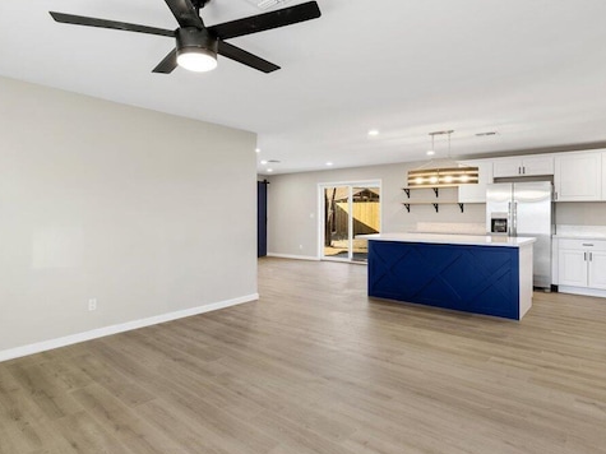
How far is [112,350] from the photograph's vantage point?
3555 mm

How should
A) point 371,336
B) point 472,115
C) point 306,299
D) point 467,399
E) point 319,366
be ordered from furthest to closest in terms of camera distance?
point 306,299
point 472,115
point 371,336
point 319,366
point 467,399

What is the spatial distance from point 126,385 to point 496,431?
254 cm

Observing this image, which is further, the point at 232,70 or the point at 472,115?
the point at 472,115

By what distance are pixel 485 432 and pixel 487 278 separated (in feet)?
9.56

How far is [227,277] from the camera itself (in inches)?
211

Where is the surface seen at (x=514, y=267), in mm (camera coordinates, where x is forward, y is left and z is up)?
(4616, -2507, -484)

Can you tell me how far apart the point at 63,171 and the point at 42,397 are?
213cm

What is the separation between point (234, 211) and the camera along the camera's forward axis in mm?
5435

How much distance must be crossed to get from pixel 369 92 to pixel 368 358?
2572mm

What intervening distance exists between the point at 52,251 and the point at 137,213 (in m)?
0.95

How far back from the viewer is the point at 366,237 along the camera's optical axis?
18.4 feet

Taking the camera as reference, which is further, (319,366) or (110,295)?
(110,295)

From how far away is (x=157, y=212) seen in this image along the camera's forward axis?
4495 millimetres

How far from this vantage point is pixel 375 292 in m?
5.82

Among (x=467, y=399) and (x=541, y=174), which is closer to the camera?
(x=467, y=399)

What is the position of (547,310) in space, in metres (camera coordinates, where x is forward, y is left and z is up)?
(5.13, -3.23, -1.11)

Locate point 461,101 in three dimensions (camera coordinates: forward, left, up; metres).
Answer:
(4.22, -1.69, 1.34)

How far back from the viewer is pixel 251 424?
7.53ft

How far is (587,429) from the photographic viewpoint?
7.51 feet

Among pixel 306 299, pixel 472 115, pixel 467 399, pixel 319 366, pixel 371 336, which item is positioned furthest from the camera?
pixel 306 299

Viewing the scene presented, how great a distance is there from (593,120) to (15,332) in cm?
692

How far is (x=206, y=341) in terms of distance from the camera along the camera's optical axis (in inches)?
151
